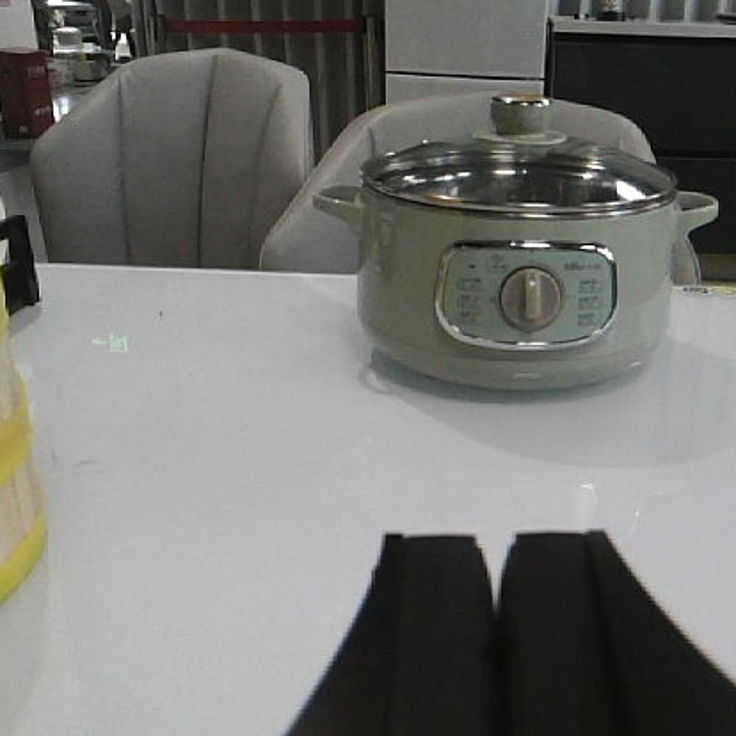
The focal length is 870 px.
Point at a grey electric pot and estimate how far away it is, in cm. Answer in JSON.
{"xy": [518, 249], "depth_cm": 56.6}
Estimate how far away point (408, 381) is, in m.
0.657
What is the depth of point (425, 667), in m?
0.092
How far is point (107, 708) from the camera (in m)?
0.351
